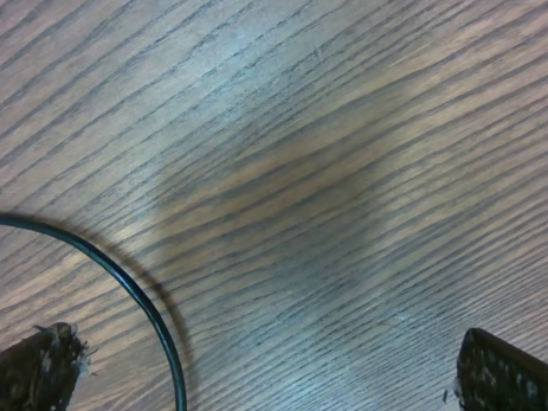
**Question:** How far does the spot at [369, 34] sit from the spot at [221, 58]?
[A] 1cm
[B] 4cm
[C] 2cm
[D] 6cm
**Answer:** D

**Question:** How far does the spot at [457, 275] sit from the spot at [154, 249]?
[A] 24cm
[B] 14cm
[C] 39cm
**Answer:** B

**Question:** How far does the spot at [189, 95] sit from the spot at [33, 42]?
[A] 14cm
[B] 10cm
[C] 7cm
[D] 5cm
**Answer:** C

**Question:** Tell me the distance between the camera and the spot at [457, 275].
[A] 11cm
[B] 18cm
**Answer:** B

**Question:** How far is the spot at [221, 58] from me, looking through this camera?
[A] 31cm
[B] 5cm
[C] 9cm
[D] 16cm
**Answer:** D

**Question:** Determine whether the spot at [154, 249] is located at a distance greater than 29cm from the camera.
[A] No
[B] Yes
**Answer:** A

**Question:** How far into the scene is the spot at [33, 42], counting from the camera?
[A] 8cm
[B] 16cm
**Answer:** B

